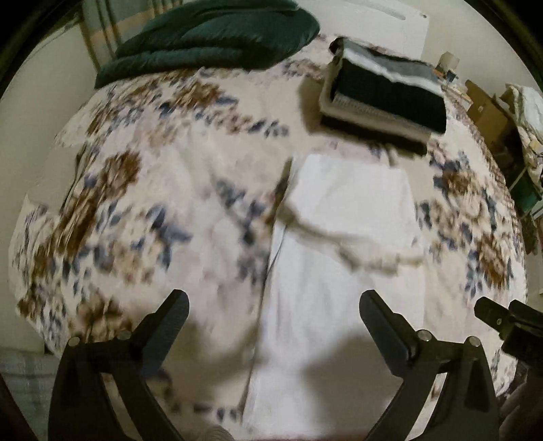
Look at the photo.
Prompt: distance from camera to the point at [238, 276], in m? Leave out the unit.
Response: 0.252

Prompt: distance from camera to the point at [169, 84], in m? Leave out the unit.
Response: 0.454

Prompt: distance from camera to the point at [200, 228], in m? Leave out the unit.
Response: 0.276

Prompt: distance from camera to the point at [273, 215], in m? Leave out the unit.
Response: 0.288

